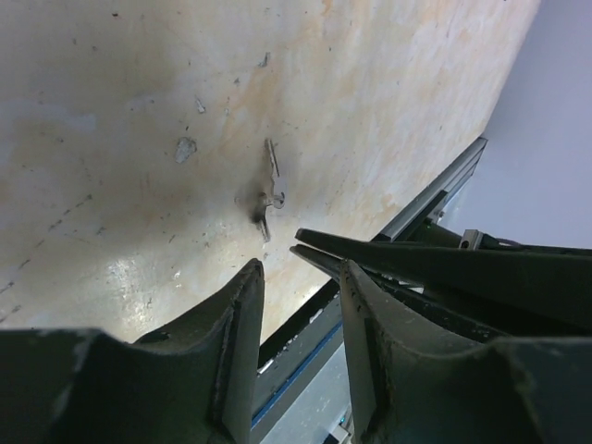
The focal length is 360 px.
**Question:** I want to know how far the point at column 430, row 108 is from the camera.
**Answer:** 311 mm

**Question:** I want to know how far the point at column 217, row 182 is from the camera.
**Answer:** 138 mm

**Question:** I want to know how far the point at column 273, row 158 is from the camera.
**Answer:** 160 mm

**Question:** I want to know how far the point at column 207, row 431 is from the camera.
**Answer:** 73 mm

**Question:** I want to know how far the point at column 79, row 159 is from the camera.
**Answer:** 92 mm

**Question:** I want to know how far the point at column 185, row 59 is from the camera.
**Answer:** 103 mm

